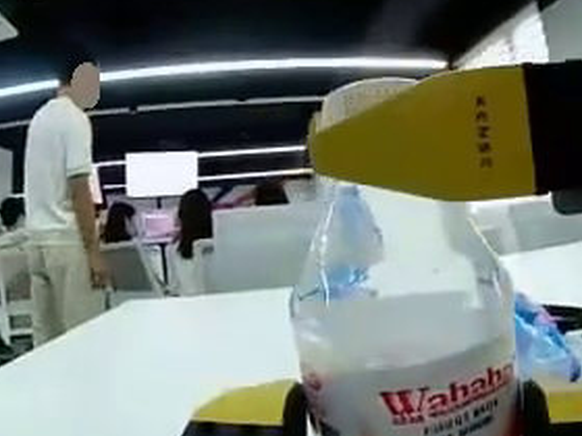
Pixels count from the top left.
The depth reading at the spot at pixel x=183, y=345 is 0.6 meters.
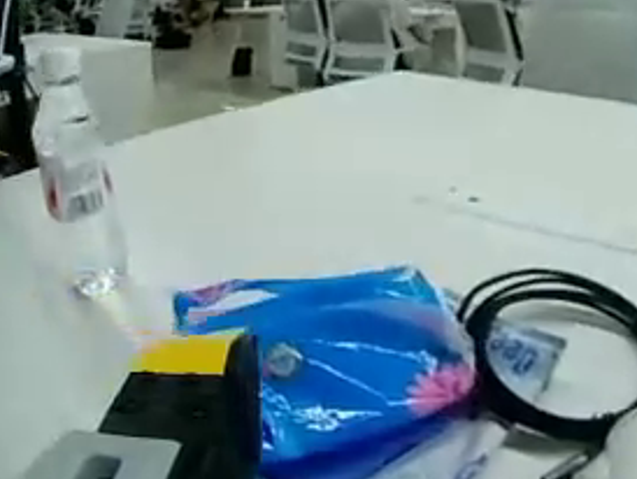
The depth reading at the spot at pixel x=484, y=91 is 0.9 meters.
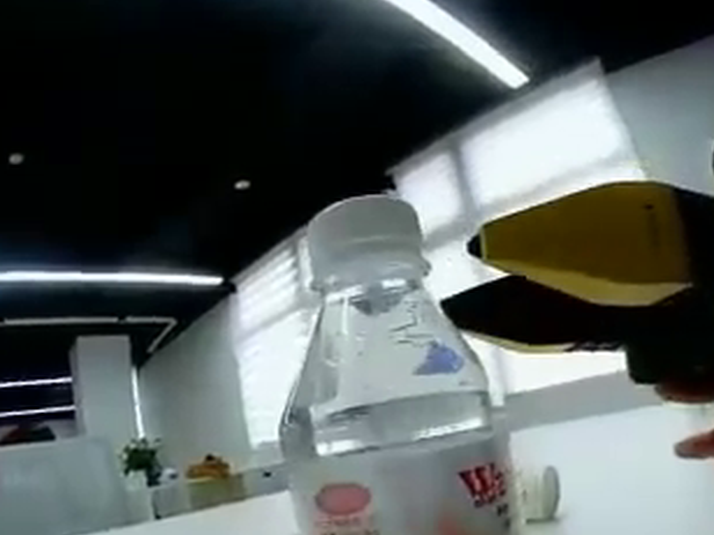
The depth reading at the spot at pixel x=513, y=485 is 0.1 meters.
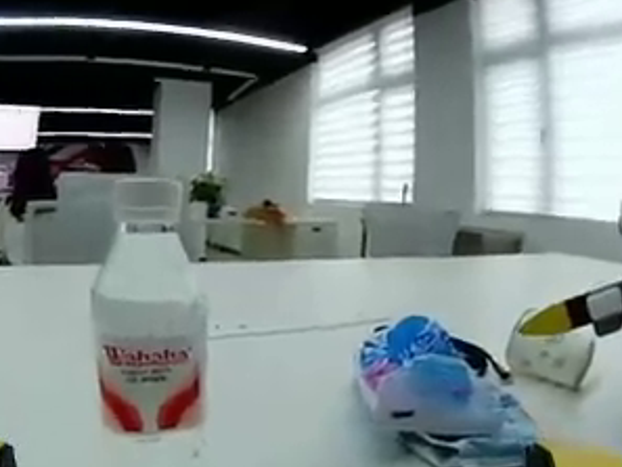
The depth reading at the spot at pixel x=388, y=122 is 4.0 meters.
